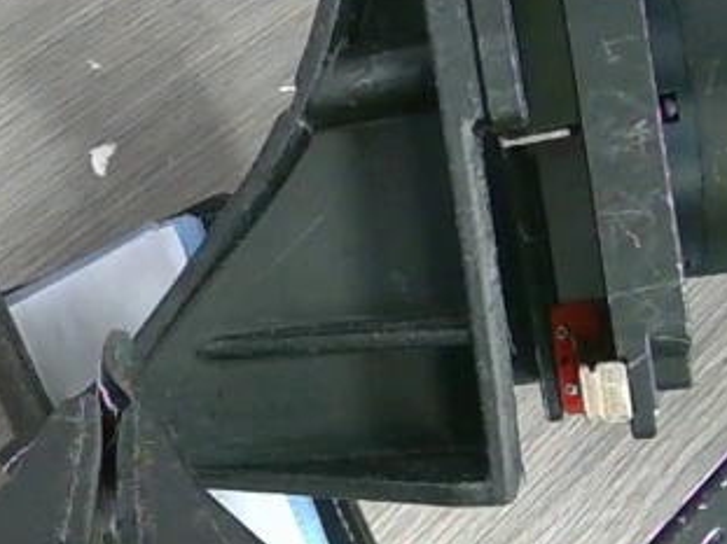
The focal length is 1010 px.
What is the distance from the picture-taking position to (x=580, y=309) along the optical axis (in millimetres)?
165

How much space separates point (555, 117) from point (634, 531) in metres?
0.209

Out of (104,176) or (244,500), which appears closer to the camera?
(244,500)

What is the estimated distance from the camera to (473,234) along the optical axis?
0.143m

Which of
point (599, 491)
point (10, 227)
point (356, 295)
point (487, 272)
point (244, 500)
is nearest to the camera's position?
point (487, 272)

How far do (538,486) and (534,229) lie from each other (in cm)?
17.1

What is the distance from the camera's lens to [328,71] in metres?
0.154

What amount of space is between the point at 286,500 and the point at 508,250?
7.2 cm

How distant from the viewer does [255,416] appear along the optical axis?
16.9 cm

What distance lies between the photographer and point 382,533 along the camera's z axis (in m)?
0.291

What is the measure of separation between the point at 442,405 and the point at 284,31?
180 mm

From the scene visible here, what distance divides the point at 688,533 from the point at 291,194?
0.753 ft

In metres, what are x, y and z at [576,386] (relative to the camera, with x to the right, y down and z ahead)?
(0.031, 0.018, 0.166)

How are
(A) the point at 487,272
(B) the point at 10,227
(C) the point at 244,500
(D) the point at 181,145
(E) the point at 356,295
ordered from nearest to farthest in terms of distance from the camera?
(A) the point at 487,272
(E) the point at 356,295
(C) the point at 244,500
(B) the point at 10,227
(D) the point at 181,145

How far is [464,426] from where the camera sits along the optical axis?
0.162m

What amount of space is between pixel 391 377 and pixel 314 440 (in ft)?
0.056

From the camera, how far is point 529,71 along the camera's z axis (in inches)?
6.30

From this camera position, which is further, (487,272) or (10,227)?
(10,227)

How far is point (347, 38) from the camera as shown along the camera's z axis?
0.154 metres

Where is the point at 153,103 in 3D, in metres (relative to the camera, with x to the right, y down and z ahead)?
(-0.060, -0.048, 0.285)

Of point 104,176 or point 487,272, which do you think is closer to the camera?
point 487,272

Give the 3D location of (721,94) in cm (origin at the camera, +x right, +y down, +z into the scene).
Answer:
(4.9, -2.5, 16.0)

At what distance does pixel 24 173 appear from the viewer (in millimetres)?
262
